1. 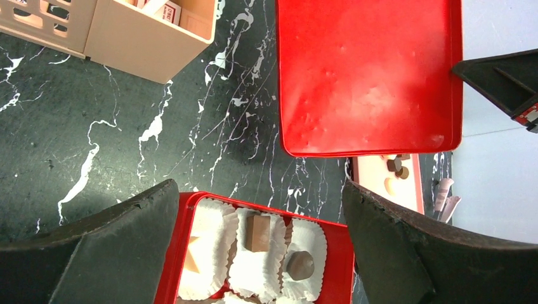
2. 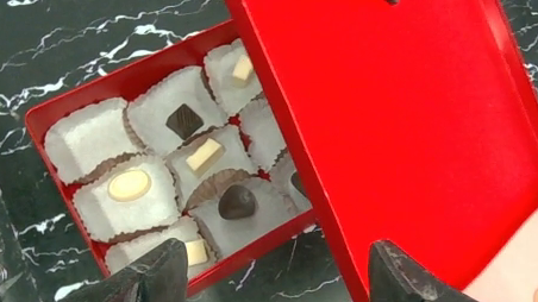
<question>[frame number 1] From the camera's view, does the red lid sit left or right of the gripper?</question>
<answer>right</answer>
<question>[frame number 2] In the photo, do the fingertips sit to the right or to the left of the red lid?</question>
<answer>left</answer>
